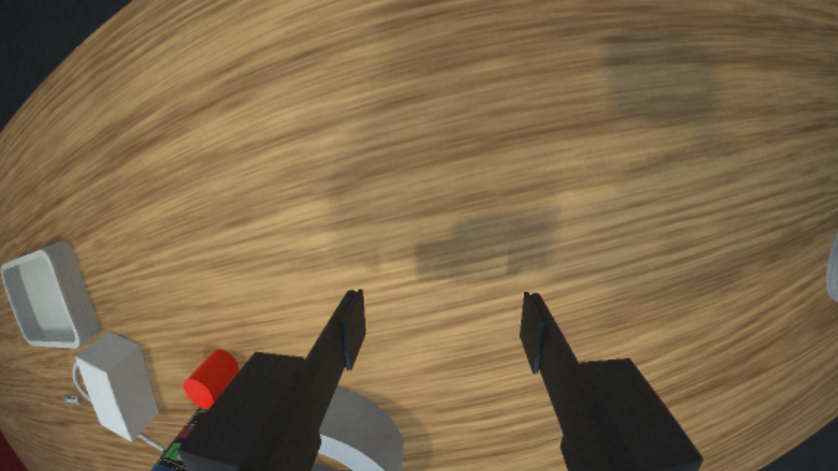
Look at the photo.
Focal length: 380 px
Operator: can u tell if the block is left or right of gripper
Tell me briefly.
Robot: Looks like left.
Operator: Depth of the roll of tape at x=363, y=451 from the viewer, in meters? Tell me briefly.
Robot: About 0.199 meters.
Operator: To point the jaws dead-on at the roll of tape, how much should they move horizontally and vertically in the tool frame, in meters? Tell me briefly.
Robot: 0.048 meters to the left and 0.102 meters down.
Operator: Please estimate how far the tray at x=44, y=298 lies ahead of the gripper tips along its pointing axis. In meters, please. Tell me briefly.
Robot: Around 0.056 meters to go.
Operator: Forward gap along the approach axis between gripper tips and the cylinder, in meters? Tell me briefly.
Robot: 0.026 meters along the approach axis.
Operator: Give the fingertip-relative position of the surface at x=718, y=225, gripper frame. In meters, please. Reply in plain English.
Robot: 0.184 meters to the right, 0.029 meters up and 0.055 meters forward from the fingertips.
